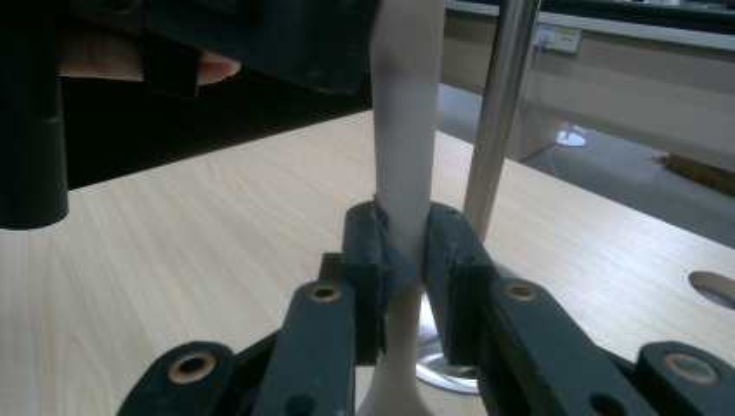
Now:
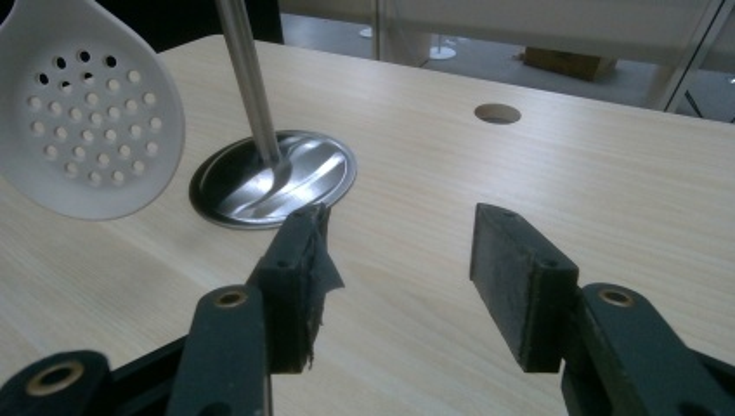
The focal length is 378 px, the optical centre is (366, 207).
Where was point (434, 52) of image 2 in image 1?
[561, 137]
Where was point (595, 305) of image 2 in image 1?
on the gripper
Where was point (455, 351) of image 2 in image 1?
out of view
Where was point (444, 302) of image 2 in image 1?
out of view
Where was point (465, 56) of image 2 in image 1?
[596, 147]
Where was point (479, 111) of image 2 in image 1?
[692, 277]
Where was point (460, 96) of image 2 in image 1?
[665, 250]
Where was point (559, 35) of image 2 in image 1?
[729, 152]
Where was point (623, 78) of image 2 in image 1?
out of view
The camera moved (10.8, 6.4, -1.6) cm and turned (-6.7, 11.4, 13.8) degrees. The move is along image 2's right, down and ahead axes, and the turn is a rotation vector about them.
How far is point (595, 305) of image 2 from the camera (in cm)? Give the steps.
In image 1: it moves with the camera, so can't triangulate
Estimated depth ≈ 6.4 cm
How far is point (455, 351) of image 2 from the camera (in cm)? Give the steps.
In image 1: out of view, so can't triangulate
Estimated depth ≈ 20.7 cm
